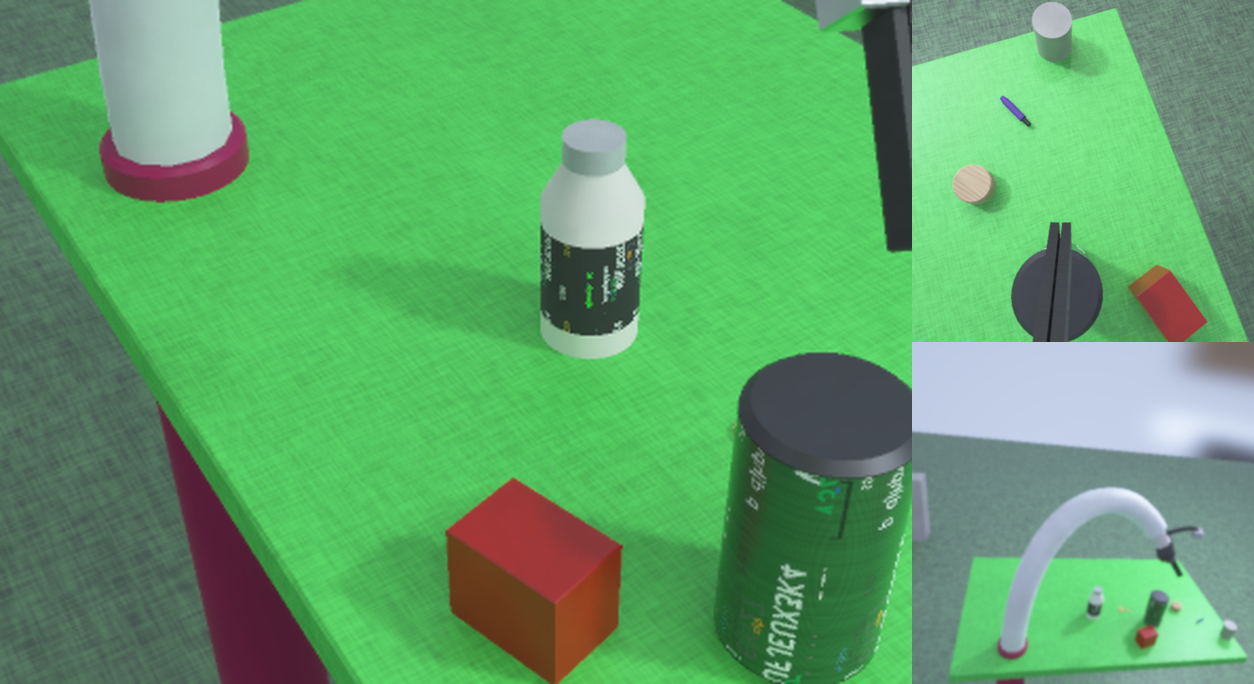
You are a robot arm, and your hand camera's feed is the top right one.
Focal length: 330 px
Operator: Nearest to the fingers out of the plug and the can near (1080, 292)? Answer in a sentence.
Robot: The can is the nearer one.
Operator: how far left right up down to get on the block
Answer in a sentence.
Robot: You'd go 86 mm right and 158 mm down.
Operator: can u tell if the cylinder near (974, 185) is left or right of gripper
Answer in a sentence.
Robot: I'm going with left.
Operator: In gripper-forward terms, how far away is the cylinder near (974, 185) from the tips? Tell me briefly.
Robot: 181 mm in the pointing direction.
